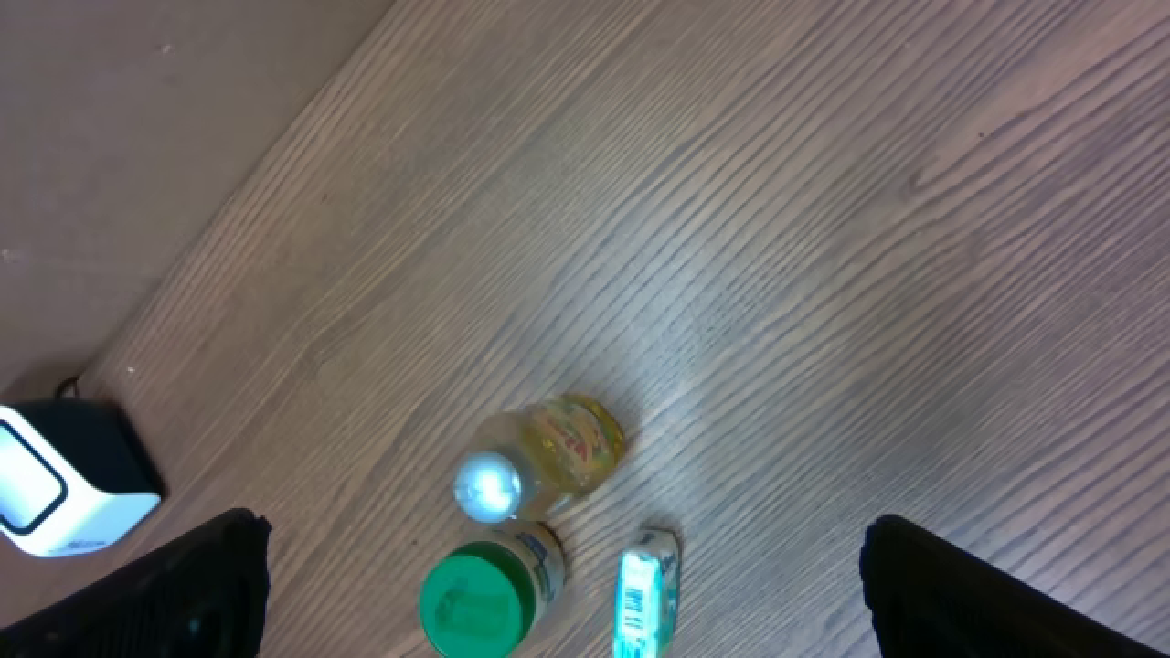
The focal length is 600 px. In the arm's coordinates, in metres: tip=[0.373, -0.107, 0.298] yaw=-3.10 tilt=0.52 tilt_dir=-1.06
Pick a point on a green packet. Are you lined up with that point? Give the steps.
Green packet: at (648, 573)
Where the gripper would land: (699, 395)
Gap right in the picture ≈ -0.026 m
Gap up in the picture ≈ -0.099 m
Picture right, in the arm's axes = (cos(yaw), sin(yaw)) = (cos(-3.10), sin(-3.10)) = (-0.999, -0.042)
Picture up, in the arm's axes = (-sin(yaw), cos(yaw)) = (0.042, -0.999)
Move = gap right × picture right + gap up × picture up = -0.026 × (-0.999, -0.042) + (-0.099) × (0.042, -0.999) = (0.022, 0.100) m
New position = tip + move = (0.373, -0.107) + (0.022, 0.100) = (0.395, -0.007) m
Distance to move = √(0.022² + 0.100²) = 0.102 m
Lined up (within 0.02 m)? 0.102 ≥ 0.02, so no
